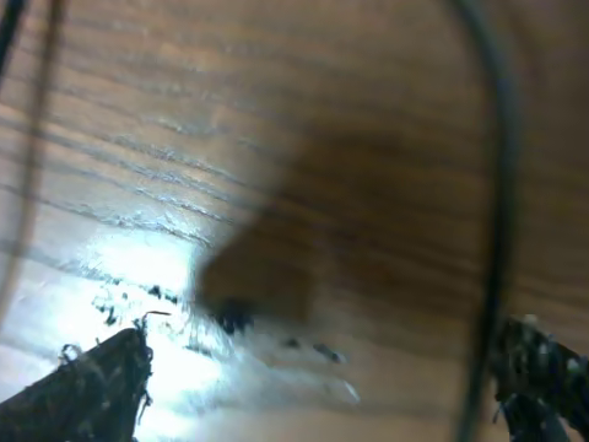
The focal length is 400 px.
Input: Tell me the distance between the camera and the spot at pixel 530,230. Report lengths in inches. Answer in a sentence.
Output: The depth is 4.0 inches.
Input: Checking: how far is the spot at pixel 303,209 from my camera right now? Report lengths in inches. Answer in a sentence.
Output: The camera is 4.2 inches from the spot at pixel 303,209.
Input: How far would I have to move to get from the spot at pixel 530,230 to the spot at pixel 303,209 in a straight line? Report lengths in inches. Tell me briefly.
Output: Best guess: 2.4 inches.
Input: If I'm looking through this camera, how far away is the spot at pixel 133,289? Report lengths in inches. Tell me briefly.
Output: Estimated at 4.6 inches.
